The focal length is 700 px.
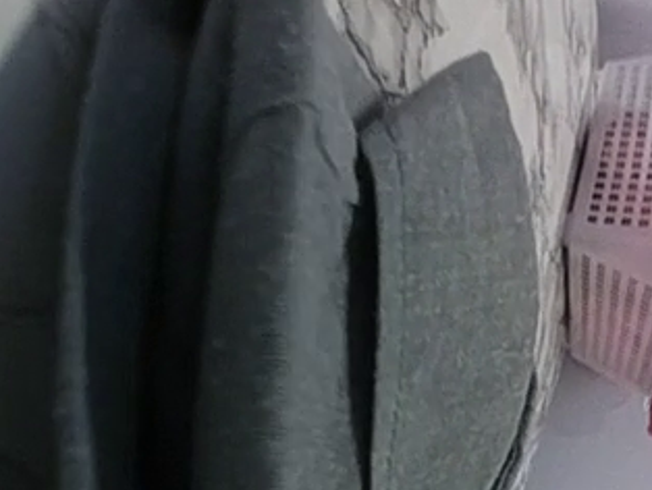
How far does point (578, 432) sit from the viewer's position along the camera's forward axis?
2.484 ft

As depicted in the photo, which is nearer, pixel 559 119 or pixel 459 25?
pixel 459 25

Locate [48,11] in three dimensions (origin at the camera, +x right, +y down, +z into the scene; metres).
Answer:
(-0.036, -0.032, 0.084)

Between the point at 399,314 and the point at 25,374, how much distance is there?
0.252 feet

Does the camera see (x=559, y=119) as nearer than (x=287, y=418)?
No

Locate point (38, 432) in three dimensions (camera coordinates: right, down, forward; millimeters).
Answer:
(-42, 28, 95)

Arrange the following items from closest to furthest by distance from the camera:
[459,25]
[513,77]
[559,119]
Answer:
[459,25]
[513,77]
[559,119]

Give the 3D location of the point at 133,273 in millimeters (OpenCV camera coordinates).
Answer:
(-28, 4, 99)

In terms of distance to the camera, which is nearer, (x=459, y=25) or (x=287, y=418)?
(x=287, y=418)

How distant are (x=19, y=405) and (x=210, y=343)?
0.029 metres

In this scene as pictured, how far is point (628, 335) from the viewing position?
0.587m

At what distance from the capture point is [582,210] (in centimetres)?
52.8

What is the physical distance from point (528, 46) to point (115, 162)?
0.924ft

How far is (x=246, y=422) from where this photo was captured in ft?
0.310

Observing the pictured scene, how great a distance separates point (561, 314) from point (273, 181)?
22.95 inches

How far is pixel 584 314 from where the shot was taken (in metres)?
0.621

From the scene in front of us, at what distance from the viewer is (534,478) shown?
29.61 inches

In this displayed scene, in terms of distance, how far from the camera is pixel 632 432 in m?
0.734

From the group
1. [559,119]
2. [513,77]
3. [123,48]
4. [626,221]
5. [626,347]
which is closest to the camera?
[123,48]

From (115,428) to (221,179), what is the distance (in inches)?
1.55

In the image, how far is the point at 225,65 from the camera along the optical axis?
0.105 meters

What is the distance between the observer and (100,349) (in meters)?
0.093

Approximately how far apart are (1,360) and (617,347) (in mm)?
635
